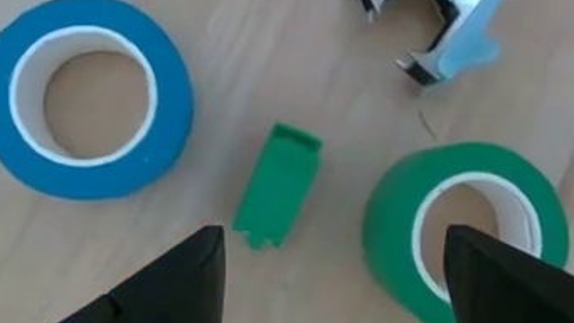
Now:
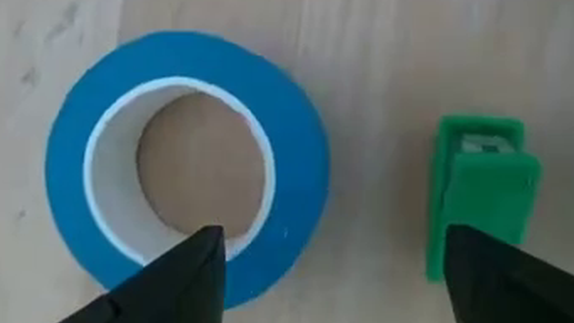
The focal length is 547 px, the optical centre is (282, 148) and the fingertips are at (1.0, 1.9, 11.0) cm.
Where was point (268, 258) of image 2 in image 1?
[128, 173]
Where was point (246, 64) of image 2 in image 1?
[161, 39]
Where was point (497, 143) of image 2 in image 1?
[301, 147]
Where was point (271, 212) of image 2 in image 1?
[139, 144]
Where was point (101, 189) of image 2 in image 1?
[21, 94]
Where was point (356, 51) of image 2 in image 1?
[235, 63]
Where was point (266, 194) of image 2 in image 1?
[143, 128]
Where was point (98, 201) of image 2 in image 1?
[17, 98]
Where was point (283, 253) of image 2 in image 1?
[141, 173]
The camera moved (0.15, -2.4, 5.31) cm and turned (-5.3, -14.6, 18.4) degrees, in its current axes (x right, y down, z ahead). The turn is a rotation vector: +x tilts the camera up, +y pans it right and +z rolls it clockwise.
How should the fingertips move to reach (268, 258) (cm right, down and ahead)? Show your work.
In image 1: (128, 173)
Lens distortion: small
Without the rotation = (128, 173) rotated by (5.3, 14.6, -18.4) degrees = (276, 147)
Shift in y = 147 − 258 = -111 px
Pixels from centre = 147 − 148 = -1 px
Depth = (focal length × move down − pixels from centre × move ahead) / shift = (547 × (-2.4) − (-1) × 5.31) / (-111) = (-1312.8 − (-5.31)) / (-111) = -1307.49 / (-111) = 11.8 cm
Right of the camera = (x − centre x) × depth / focal length = (268 − 282) × 11.8 / 547 = -0.3 cm
Down from the camera = (y − centre y) × depth / focal length = (258 − 148) × 11.8 / 547 = 2.4 cm
From the fingertips = (right, down, depth) − fingertips = (-0.3, 2.4, 11.8) − (1.0, 1.9, 11.0) = (-1.3, 0.5, 0.8) cm
Between the fingers? maybe
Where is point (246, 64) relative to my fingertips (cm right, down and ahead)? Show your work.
In image 1: (161, 39)
Lens distortion: small
Without the rotation = (161, 39) rotated by (5.3, 14.6, -18.4) degrees = (263, 12)
Shift in y = 12 − 64 = -52 px
Pixels from centre = 12 − 148 = -136 px
Depth = (focal length × move down − pixels from centre × move ahead) / shift = (547 × (-2.4) − (-136) × 5.31) / (-52) = (-1312.8 − (-722.16)) / (-52) = -590.64 / (-52) = 11.4 cm
Right of the camera = (x − centre x) × depth / focal length = (246 − 282) × 11.4 / 547 = -0.8 cm
Down from the camera = (y − centre y) × depth / focal length = (64 − 148) × 11.4 / 547 = -1.8 cm
From the fingertips = (right, down, depth) − fingertips = (-0.8, -1.8, 11.4) − (1.0, 1.9, 11.0) = (-1.8, -3.7, 0.4) cm
Between the fingers? no
